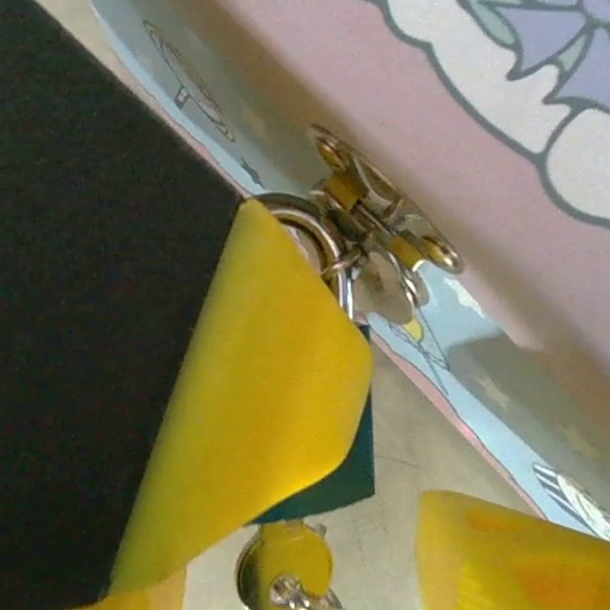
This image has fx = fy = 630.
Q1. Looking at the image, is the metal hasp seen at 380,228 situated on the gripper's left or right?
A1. Right for the metal hasp seen at 380,228.

